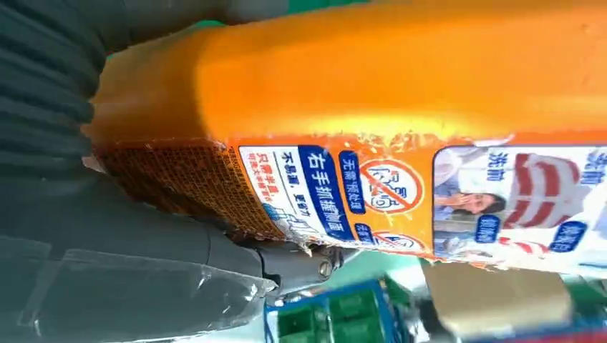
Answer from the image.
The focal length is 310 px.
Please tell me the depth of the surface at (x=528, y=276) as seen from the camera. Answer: Depth: 55.2 centimetres.
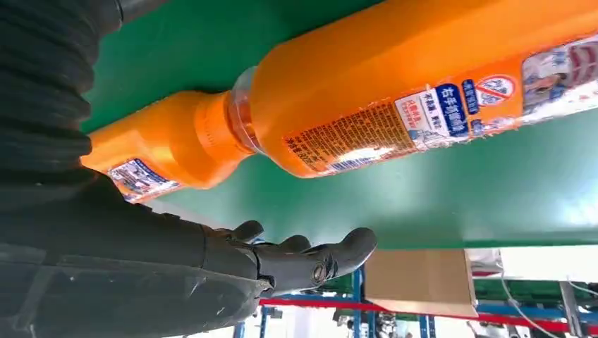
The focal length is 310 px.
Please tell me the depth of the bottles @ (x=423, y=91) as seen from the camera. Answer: Depth: 13.6 centimetres.
